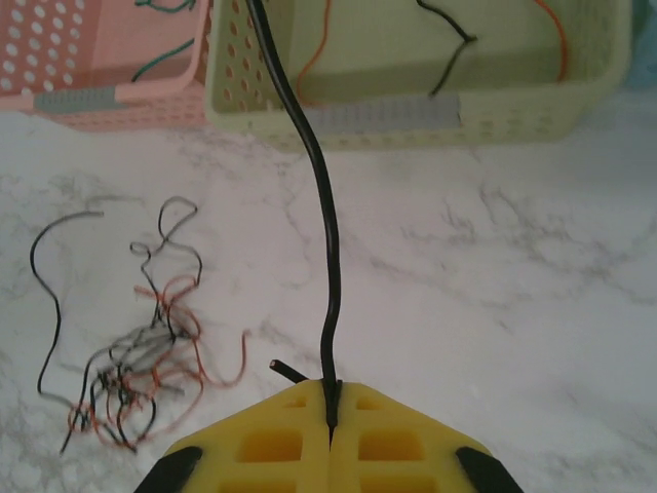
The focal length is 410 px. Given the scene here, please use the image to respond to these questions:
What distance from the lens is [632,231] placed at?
22.5 cm

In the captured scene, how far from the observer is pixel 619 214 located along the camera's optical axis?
0.228 metres

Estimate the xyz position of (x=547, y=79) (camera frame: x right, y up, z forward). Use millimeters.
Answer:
(134, 104, 247)

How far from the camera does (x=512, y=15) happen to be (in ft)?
0.847

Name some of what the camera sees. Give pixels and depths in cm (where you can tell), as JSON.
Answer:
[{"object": "green basket", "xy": [431, 113], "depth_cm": 18.9}, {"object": "single black cable", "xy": [333, 268]}]

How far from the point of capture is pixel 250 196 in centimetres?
31.7

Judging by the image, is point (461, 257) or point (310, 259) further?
point (310, 259)

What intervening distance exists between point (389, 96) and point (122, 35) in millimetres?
278

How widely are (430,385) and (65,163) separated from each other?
0.395 m

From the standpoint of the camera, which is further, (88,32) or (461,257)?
(88,32)

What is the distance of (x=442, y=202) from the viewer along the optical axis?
264 mm

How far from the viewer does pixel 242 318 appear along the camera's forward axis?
307 mm

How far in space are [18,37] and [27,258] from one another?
0.202m

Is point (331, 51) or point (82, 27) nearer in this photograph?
point (331, 51)

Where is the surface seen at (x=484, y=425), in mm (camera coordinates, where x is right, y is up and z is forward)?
(93, -105, 241)

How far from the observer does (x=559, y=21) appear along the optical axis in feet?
0.804

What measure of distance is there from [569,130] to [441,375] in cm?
16.1

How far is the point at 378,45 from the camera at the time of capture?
11.41 inches
